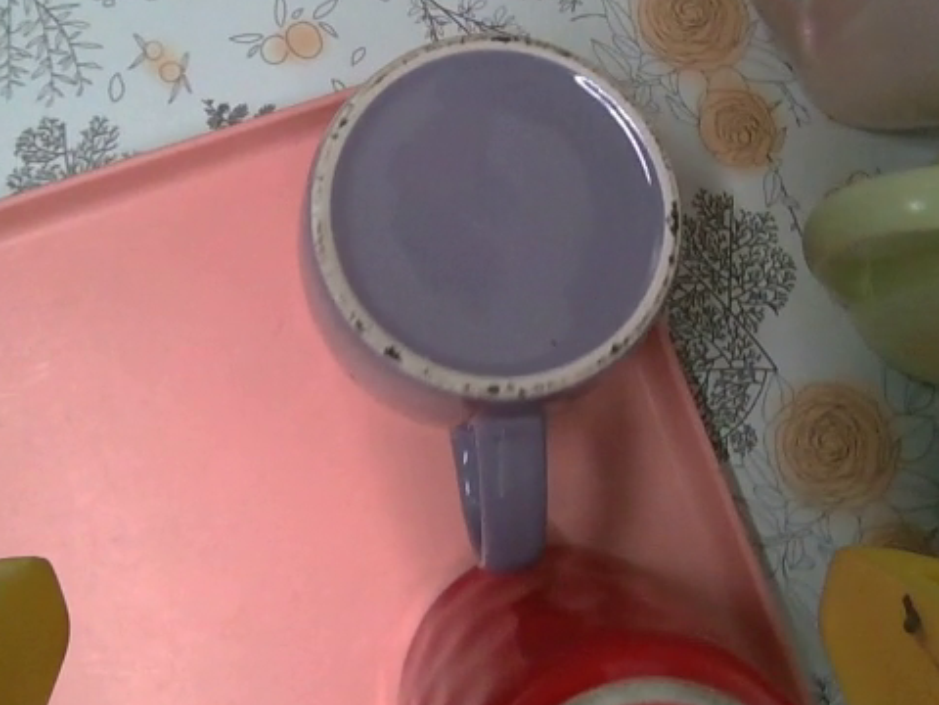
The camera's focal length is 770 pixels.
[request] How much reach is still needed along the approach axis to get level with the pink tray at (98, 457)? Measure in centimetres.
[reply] 11.1 cm.
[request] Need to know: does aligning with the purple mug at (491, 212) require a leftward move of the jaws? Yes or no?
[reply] No.
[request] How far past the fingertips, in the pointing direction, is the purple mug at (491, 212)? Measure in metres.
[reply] 0.073 m.
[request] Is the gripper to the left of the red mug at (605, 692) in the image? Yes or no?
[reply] Yes.
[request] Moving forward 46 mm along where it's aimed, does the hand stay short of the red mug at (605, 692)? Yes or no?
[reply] No.
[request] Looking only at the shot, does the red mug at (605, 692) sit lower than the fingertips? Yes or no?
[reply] Yes.
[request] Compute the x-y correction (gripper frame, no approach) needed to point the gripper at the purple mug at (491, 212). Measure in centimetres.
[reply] 1.1 cm right; 2.4 cm up.
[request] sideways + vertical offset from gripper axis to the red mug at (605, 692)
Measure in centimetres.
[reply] 3.0 cm right; 5.1 cm down.
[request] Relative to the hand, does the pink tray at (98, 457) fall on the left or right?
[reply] Left.
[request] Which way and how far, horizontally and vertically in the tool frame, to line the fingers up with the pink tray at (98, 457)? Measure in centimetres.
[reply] 9.7 cm left; 6.3 cm down.
